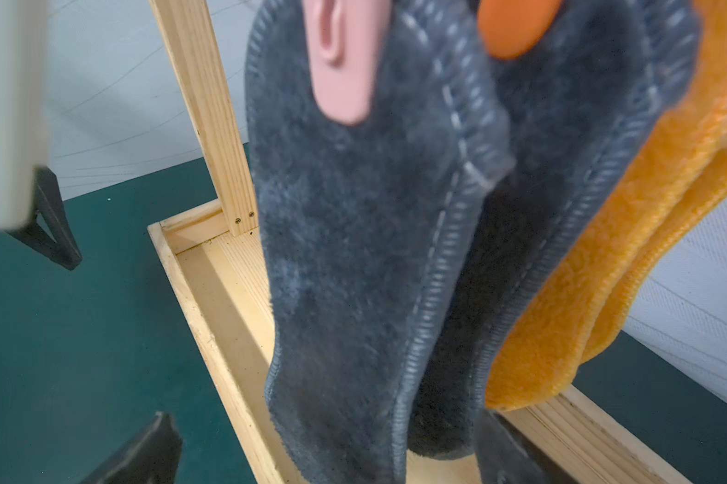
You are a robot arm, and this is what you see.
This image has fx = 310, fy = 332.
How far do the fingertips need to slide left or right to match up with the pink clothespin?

right by 0.3 cm

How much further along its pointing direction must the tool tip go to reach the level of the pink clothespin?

about 0.6 cm

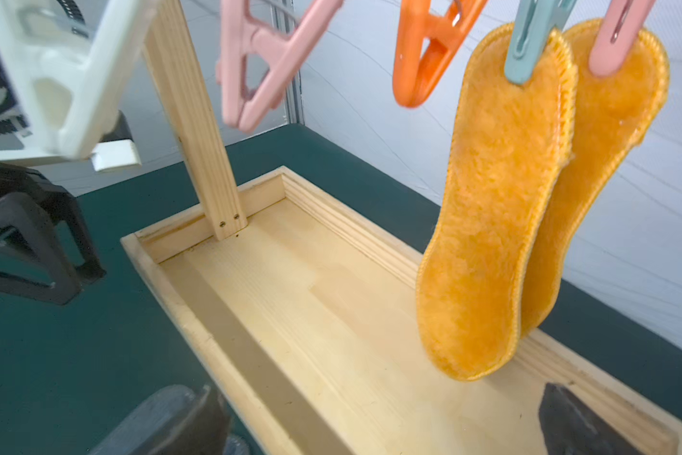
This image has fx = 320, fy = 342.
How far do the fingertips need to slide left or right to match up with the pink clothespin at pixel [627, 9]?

right by 9.0 cm

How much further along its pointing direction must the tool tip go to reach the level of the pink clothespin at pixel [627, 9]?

about 7.8 cm

